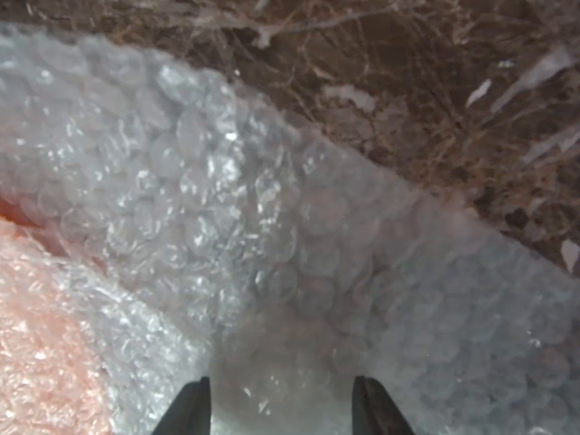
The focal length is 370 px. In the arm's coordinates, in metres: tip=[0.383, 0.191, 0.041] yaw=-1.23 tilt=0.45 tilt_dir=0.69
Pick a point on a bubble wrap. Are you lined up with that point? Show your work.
Bubble wrap: pixel (289, 274)
Spot straight below the gripper: (290, 355)
Gap right in the image ≈ 0.000 m
Gap up in the image ≈ 0.025 m
Image right, in the arm's axes = (cos(yaw), sin(yaw)) = (cos(-1.23), sin(-1.23)) = (0.334, -0.942)
Image up, in the arm's axes = (-sin(yaw), cos(yaw)) = (0.942, 0.334)
Move = gap right × image right + gap up × image up = 0.000 × (0.334, -0.942) + 0.025 × (0.942, 0.334) = (0.024, 0.008) m
New position = tip + move = (0.383, 0.191) + (0.024, 0.008) = (0.407, 0.199) m
Distance to move = √(0.024² + 0.008²) = 0.025 m
Lined up (within 0.02 m)? 0.025 ≥ 0.02, so no
